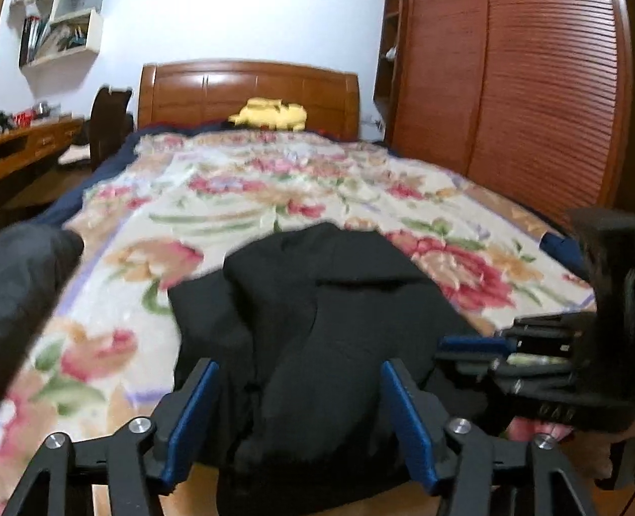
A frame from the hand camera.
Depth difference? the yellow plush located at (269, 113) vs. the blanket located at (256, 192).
Depth difference is 0.88 m.
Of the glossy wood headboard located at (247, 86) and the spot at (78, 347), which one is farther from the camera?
The farther one is the glossy wood headboard located at (247, 86).
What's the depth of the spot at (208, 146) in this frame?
Roughly 1.26 m from the viewpoint.
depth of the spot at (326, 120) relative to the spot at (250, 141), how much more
by 0.45 m
